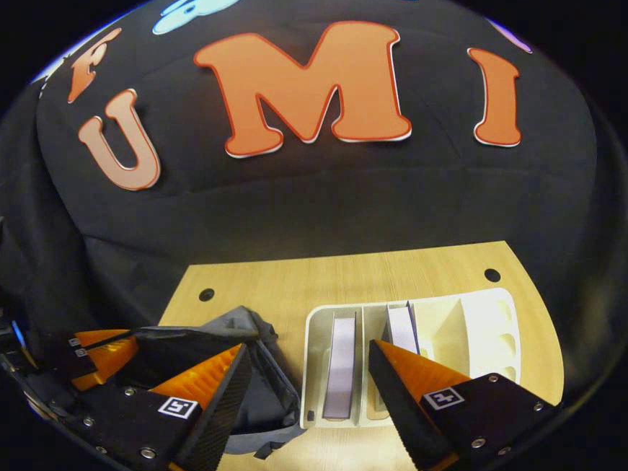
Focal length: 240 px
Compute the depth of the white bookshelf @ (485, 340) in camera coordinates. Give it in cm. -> 24.4 centimeters.
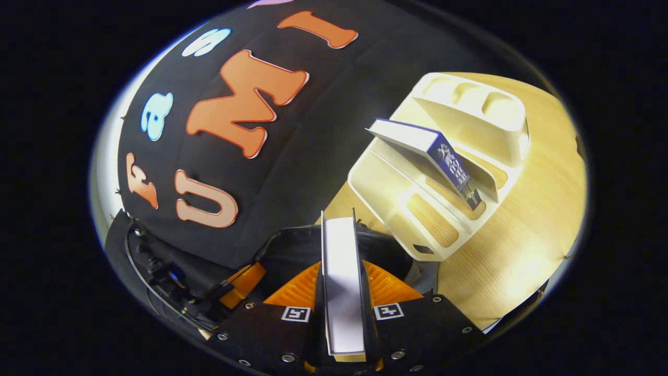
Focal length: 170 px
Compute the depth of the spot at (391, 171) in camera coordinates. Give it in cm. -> 36.7 centimeters.
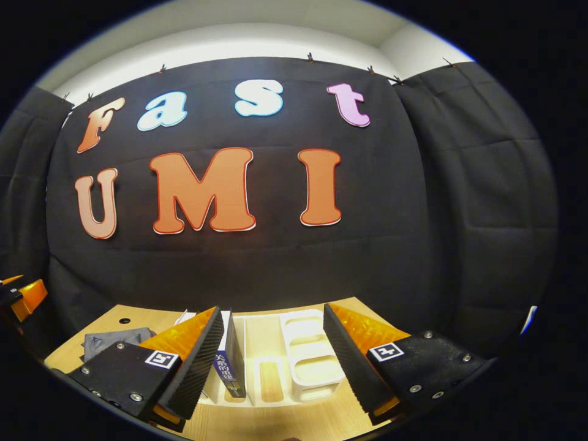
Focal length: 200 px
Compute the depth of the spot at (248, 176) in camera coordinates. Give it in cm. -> 61.9 centimeters.
